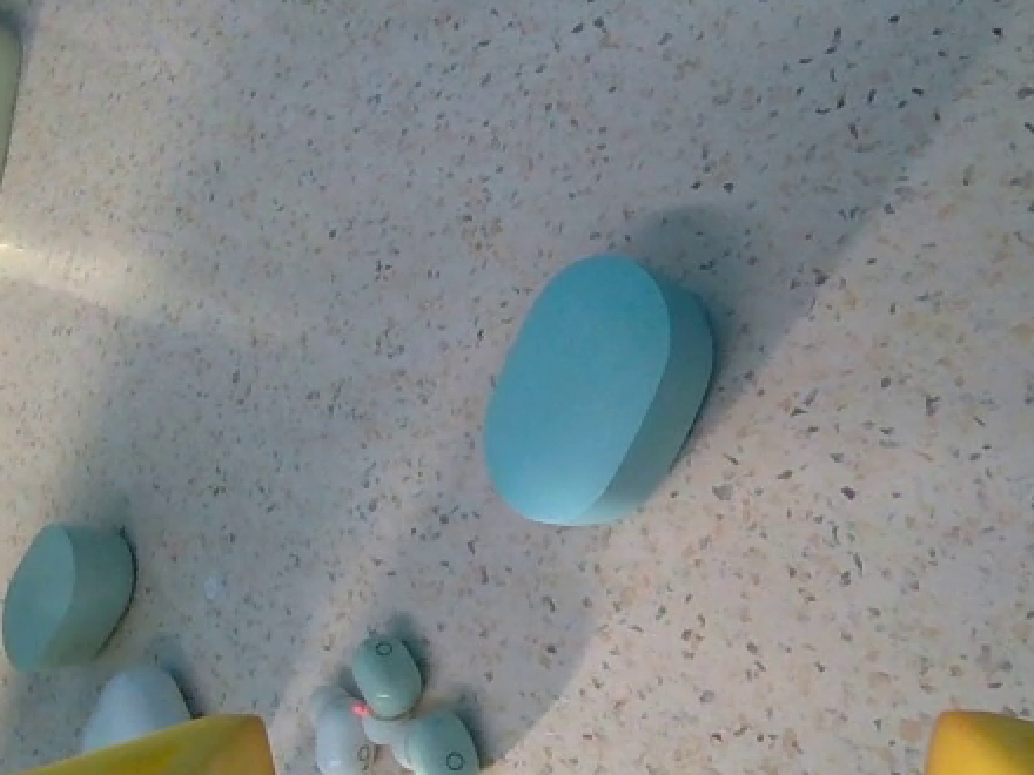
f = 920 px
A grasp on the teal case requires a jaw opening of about 4 cm.
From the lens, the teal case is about 19 cm away.
